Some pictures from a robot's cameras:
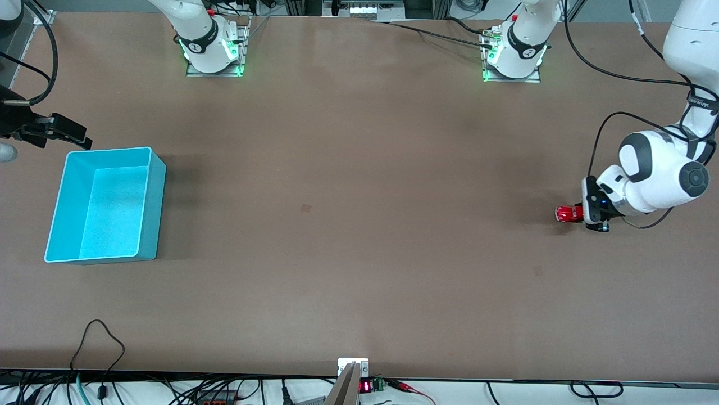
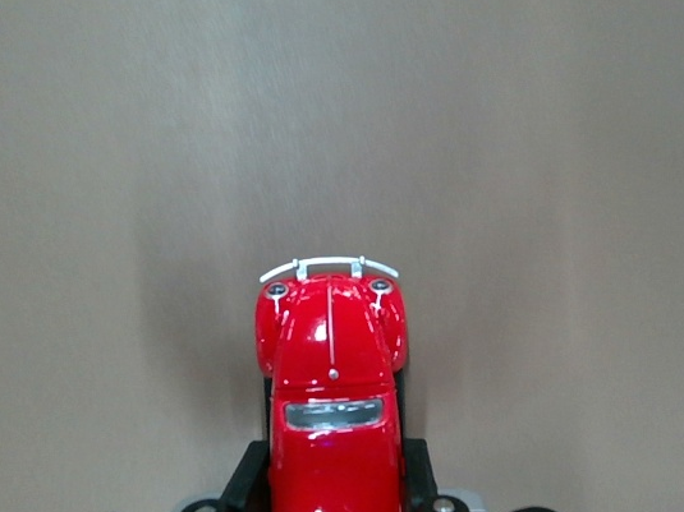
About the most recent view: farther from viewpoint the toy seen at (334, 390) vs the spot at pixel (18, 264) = the spot at pixel (18, 264)
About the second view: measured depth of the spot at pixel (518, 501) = 0.163 m
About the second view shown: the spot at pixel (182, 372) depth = 0.161 m
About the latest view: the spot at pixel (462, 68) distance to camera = 0.168 m
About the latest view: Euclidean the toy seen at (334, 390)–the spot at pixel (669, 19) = 0.172 m
